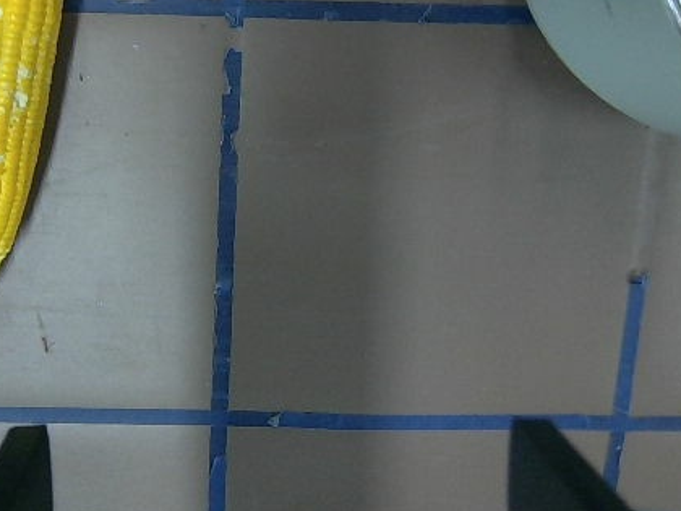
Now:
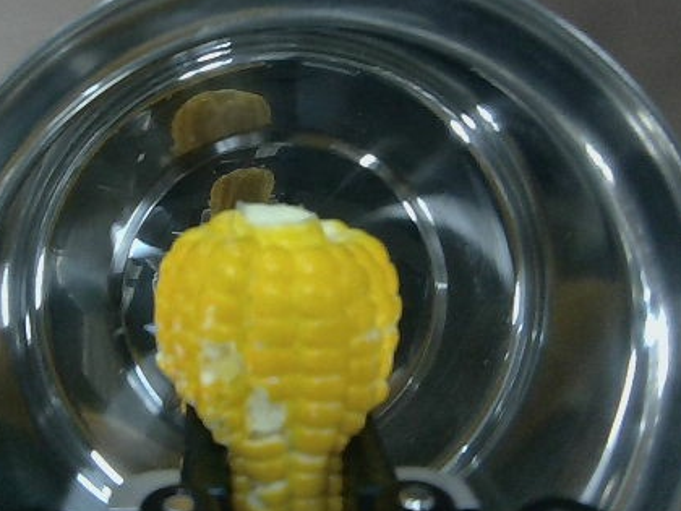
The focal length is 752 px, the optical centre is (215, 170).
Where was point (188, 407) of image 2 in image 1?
moved
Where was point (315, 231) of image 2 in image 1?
moved
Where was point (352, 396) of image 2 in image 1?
moved
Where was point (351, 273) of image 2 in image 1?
moved
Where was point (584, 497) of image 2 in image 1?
out of view
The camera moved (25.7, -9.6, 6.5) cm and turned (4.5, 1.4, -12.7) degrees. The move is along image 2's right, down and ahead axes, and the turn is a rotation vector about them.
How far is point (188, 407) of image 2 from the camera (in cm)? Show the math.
Match in image 1: it moved, so can't triangulate
Estimated depth ≈ 14.4 cm
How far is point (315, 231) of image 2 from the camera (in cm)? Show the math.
Match in image 1: it moved, so can't triangulate
Estimated depth ≈ 14.4 cm
